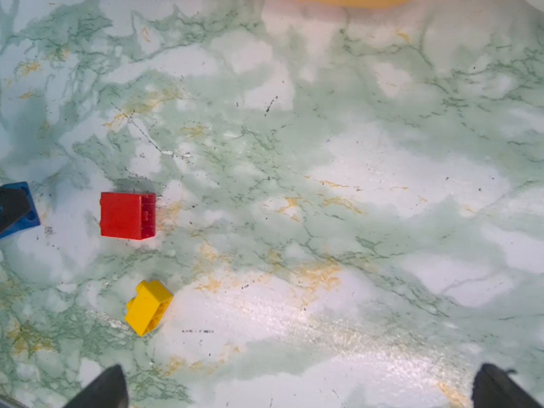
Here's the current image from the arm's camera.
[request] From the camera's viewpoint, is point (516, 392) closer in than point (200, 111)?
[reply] yes
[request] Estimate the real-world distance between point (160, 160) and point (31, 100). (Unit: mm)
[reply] 148
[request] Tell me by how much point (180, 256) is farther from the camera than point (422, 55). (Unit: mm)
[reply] 77
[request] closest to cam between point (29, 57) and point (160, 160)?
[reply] point (160, 160)
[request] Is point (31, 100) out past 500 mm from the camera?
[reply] no
